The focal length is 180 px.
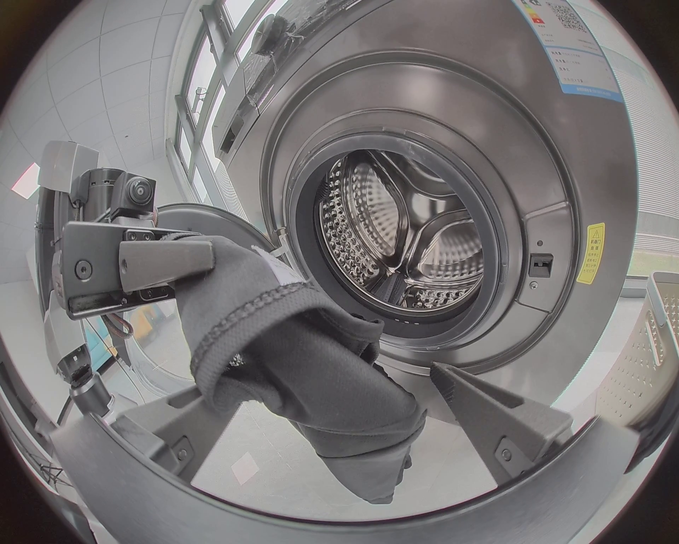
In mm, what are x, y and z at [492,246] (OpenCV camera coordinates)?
(137, -22, 135)

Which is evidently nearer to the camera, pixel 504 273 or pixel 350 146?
pixel 504 273

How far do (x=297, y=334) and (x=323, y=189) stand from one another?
0.277 m

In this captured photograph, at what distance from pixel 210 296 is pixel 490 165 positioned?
0.198 meters

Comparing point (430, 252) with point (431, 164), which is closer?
point (431, 164)

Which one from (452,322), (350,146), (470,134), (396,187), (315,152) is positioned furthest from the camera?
(396,187)

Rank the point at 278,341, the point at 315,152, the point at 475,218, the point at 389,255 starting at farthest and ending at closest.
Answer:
1. the point at 389,255
2. the point at 315,152
3. the point at 475,218
4. the point at 278,341

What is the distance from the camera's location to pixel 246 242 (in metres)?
0.314

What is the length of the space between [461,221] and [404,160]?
19.9 centimetres

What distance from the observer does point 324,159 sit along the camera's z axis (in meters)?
0.193

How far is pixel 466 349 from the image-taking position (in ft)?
0.690

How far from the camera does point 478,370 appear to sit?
0.673ft

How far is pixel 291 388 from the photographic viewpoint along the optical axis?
64 mm

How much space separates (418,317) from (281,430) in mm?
581

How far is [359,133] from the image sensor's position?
0.509ft

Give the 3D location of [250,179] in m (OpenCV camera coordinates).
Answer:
(-0.169, -0.172, 0.302)

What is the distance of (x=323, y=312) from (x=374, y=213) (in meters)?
0.493

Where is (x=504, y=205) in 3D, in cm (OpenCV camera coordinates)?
(13.6, -5.5, 11.5)

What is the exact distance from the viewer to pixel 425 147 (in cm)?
12.9

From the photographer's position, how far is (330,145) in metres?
0.179

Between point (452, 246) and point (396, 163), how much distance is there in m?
0.256

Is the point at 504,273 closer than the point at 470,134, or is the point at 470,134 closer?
the point at 470,134

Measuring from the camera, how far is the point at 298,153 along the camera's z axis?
21.7 centimetres
